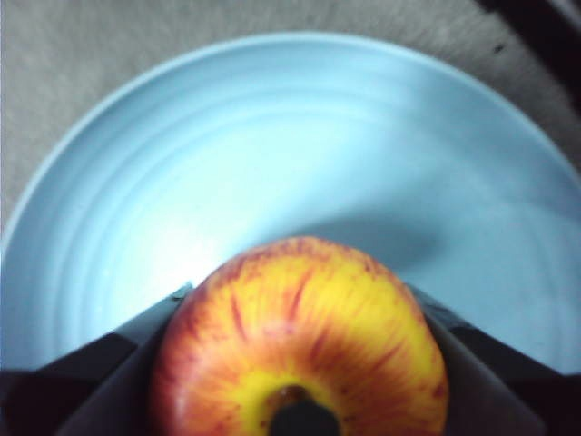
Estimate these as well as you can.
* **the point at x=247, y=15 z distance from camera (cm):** 14.6
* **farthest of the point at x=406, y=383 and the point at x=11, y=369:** point at x=11, y=369
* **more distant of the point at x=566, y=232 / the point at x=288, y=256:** point at x=566, y=232
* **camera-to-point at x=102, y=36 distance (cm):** 14.9
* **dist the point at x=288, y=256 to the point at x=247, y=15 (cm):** 10.1
